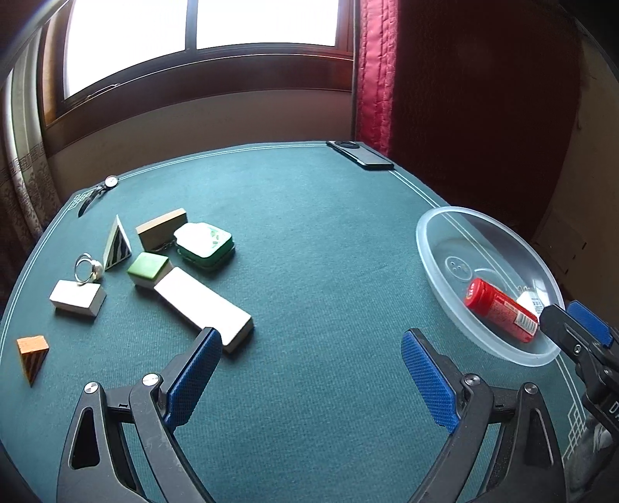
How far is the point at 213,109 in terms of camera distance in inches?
20.29

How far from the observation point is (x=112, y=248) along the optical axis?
19.2 cm

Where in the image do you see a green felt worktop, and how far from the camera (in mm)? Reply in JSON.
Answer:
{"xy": [309, 240], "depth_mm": 251}

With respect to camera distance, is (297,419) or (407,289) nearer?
(297,419)

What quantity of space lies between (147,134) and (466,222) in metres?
0.78

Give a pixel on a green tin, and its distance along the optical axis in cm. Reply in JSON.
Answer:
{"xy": [204, 245], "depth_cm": 20.7}

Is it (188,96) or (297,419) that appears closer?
(297,419)

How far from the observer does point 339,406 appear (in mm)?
136

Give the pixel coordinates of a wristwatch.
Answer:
(96, 190)

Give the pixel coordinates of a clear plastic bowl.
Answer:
(437, 247)

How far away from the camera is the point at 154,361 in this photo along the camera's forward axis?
0.14 metres

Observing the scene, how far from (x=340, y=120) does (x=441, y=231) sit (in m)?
0.54

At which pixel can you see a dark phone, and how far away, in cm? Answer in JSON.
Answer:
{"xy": [361, 154], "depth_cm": 45.3}

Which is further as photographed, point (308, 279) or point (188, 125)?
point (188, 125)

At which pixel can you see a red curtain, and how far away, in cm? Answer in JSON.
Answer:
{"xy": [373, 73], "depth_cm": 42.6}

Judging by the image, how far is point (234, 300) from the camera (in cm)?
18.9

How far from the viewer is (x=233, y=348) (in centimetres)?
15.6

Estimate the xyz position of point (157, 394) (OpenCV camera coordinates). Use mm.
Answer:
(-53, 46, 61)

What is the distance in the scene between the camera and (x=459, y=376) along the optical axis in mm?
69

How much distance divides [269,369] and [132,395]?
106 mm

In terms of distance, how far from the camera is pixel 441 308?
196mm

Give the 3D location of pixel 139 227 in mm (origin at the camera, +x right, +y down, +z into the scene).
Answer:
(-180, -36, 202)

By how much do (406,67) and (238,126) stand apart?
18.29 inches
